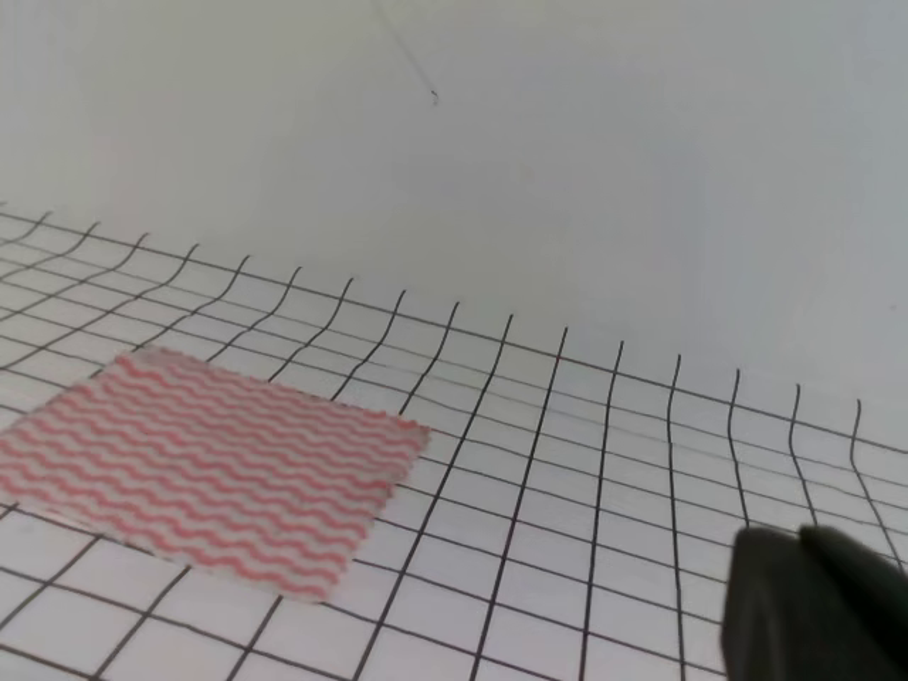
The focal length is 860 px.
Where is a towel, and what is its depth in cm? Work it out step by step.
Position in the image: (200, 470)
Opposite edges: (35, 409), (377, 516)
Size in pixels = sqrt((377 - 35)**2 + (516 - 409)**2) = 358 px
True size ~ 21.8 cm
Depth = focal length * true size / size in pixels = 860 * 21.8 / 358 = 52.4 cm
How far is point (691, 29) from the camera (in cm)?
62.7
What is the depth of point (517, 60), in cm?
66.2
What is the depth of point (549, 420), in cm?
63.3
